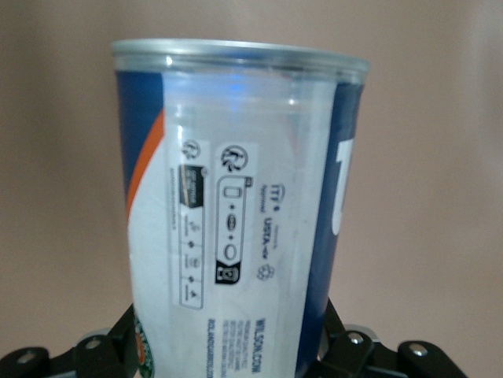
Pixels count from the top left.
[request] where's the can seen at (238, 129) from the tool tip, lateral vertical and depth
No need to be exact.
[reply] Right: 0 in, up: 3 in, back: 3 in.
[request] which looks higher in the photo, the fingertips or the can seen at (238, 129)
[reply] The can seen at (238, 129).
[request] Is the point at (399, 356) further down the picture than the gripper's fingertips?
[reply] Yes.
